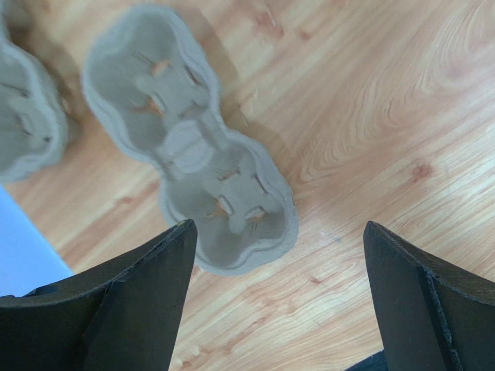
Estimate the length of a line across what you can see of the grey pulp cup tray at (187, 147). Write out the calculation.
Actual size ≈ 21.3 cm
Opposite edges: (112, 25), (264, 264)
Size in the image = √((264 - 112)² + (264 - 25)²) = 283 px
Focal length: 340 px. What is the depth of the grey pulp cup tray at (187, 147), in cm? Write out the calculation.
Distance = focal length × actual size / size in the image = 340 × 21.3 / 283 = 25.6 cm
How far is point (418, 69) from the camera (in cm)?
25.0
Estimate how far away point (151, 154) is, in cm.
26.8
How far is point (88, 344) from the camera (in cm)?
6.7
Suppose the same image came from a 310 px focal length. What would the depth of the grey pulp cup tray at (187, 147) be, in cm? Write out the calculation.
Distance = focal length × actual size / size in the image = 310 × 21.3 / 283 = 23.3 cm
